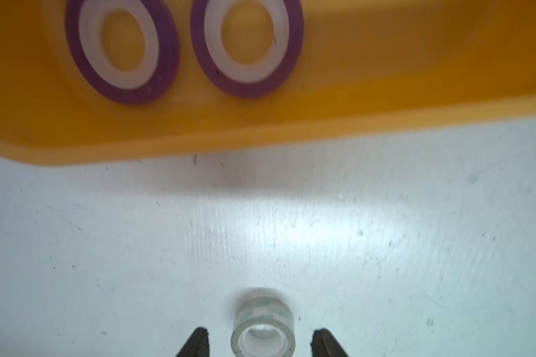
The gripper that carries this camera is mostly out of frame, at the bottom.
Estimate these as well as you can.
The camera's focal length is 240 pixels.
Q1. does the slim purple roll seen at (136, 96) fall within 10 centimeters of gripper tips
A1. No

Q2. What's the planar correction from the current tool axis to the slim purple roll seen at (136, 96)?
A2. Left by 6.3 centimeters; up by 8.1 centimeters

